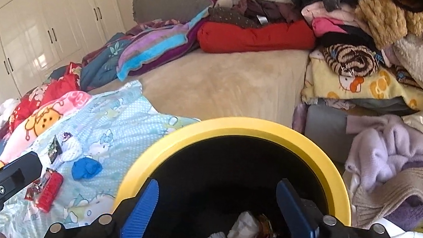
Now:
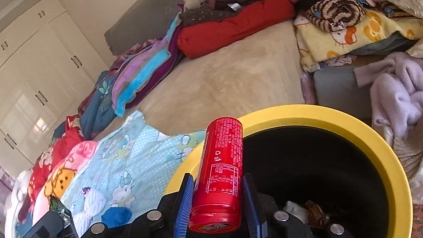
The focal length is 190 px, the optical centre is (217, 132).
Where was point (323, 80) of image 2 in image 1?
[315, 115]
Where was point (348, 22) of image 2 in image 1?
[358, 72]
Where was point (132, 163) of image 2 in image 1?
[118, 125]
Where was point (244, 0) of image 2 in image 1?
[273, 17]
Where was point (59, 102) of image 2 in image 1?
[66, 45]
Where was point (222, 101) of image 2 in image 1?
[216, 99]
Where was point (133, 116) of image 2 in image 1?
[132, 84]
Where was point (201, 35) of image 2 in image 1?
[221, 34]
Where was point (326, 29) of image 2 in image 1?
[336, 71]
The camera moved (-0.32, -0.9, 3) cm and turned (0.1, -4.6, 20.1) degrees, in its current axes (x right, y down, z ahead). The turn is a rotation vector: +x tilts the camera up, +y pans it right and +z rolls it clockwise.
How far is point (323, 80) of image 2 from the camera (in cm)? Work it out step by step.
Same point in image 1: (315, 115)
Lens distortion: too large to triangulate
Depth ≈ 58.8 cm
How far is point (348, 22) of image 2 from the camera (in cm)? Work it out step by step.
Same point in image 1: (358, 72)
Lens distortion: too large to triangulate
Depth ≈ 41.7 cm
